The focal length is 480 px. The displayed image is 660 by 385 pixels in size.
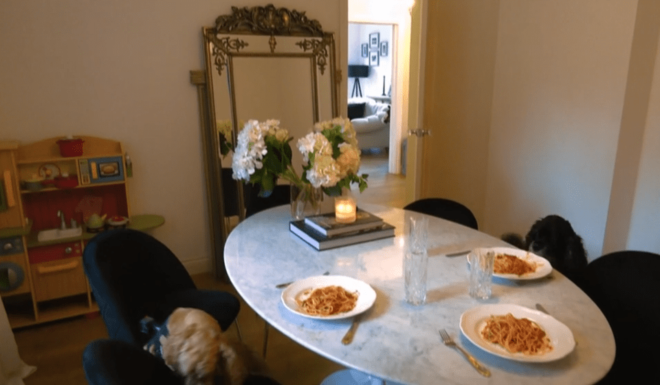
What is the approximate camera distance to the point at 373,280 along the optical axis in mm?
1532

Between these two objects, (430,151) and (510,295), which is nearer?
(510,295)

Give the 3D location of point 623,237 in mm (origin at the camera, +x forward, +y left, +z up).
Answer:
(2811, -1717, -264)

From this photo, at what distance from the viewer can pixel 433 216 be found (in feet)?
7.41

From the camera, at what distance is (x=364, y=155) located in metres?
8.13

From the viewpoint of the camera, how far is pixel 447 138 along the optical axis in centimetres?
393

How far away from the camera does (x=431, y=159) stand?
13.4 ft

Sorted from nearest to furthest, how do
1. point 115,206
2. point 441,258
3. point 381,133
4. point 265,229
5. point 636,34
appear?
point 441,258 < point 265,229 < point 636,34 < point 115,206 < point 381,133

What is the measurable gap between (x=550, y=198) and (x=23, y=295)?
3377 mm

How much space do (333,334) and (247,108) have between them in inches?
92.0

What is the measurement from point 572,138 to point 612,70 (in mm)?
456

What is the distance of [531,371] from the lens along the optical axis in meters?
1.07

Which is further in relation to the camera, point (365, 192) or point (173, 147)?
point (365, 192)

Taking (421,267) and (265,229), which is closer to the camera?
(421,267)

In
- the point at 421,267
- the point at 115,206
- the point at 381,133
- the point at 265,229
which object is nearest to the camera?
the point at 421,267

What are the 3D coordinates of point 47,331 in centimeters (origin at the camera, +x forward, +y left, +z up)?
(269, 158, -78)

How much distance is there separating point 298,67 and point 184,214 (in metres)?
1.31

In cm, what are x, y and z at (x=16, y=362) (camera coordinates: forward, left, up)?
(224, 146, -79)

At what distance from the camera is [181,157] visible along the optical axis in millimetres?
3227

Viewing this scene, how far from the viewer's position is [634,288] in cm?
150

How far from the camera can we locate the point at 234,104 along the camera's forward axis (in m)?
3.21

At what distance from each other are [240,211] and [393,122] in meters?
3.75

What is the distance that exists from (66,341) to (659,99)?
11.3ft
